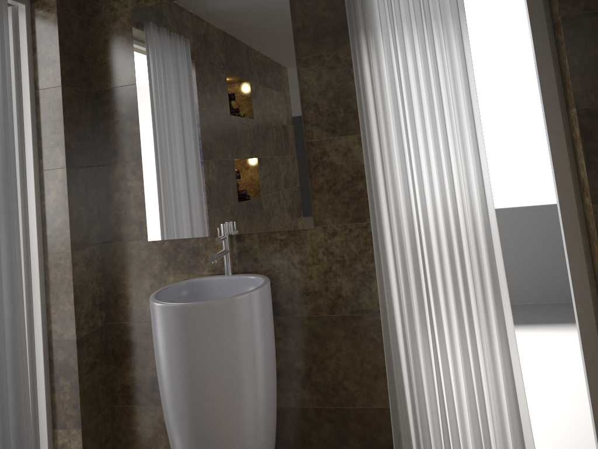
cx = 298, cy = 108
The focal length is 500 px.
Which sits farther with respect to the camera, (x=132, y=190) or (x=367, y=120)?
(x=132, y=190)

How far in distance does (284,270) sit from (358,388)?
1.76ft

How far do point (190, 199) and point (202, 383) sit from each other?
760mm

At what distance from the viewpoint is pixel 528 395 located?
271 cm

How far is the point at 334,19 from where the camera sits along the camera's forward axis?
2146mm

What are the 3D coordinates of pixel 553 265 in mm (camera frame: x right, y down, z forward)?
(2109, 1299, 4185)

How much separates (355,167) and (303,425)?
1062 millimetres

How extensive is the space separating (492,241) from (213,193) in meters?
1.15

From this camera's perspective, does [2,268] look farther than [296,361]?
No

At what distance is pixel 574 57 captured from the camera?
75.1 inches

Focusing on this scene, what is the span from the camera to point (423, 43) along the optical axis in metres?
2.01

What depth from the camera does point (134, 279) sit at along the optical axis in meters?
2.28

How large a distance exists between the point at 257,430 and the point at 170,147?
1164 mm

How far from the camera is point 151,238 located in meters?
2.26

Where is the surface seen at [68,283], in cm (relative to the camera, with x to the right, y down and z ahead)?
(-98, 74, 213)

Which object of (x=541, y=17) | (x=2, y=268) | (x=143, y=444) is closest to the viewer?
(x=2, y=268)

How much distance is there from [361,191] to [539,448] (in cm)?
143

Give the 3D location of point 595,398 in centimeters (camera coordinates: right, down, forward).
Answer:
(111, 109, 189)

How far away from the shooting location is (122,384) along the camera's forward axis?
7.39ft

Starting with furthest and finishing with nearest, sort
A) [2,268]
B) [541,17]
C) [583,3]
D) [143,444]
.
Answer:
[143,444] > [541,17] > [583,3] > [2,268]

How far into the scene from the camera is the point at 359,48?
207 cm

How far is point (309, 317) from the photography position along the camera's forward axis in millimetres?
2073

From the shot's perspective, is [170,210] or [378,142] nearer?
[378,142]
